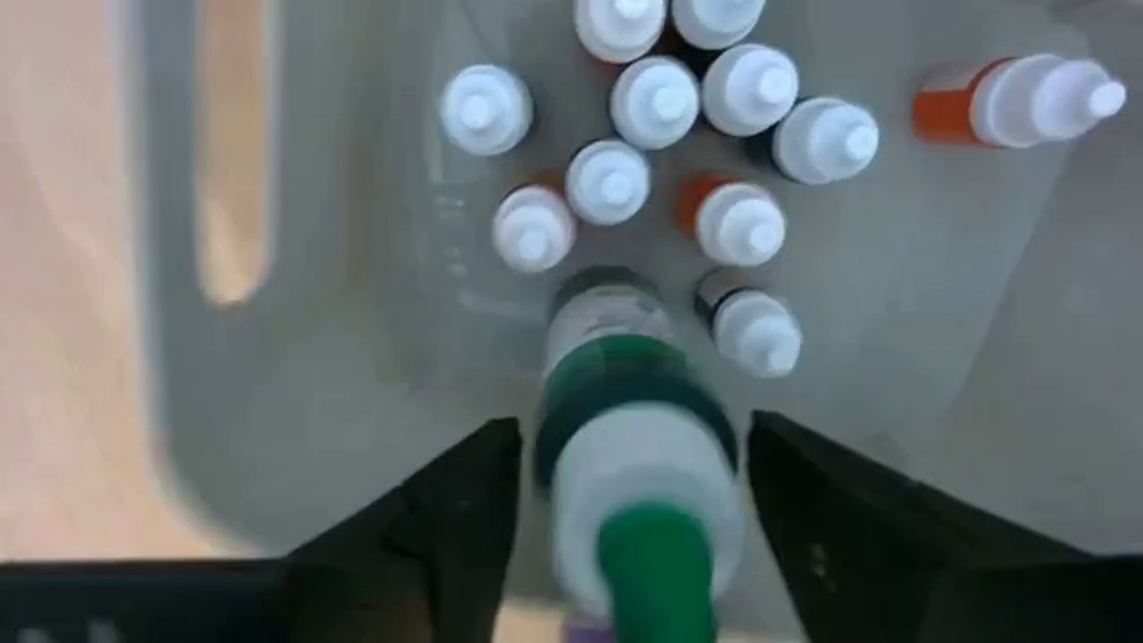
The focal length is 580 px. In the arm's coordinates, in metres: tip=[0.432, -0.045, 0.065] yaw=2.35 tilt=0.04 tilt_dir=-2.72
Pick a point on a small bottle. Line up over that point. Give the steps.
Small bottle: pixel (1026, 100)
Where the gripper would land: (629, 428)
Error right in the picture ≈ 0.082 m
Error up in the picture ≈ 0.059 m
Picture right, in the arm's axes = (cos(yaw), sin(yaw)) = (cos(2.35), sin(2.35)) = (-0.703, 0.711)
Picture up, in the arm's axes = (-sin(yaw), cos(yaw)) = (-0.711, -0.703)
Move = error right × picture right + error up × picture up = 0.082 × (-0.703, 0.711) + 0.059 × (-0.711, -0.703) = (-0.100, 0.017) m
Target = tip + move = (0.432, -0.045) + (-0.100, 0.017) = (0.332, -0.028) m
Distance to move = √((-0.100)² + 0.017²) = 0.101 m
Lined up before moving (within 0.02 m)? 0.101 ≥ 0.02, so no
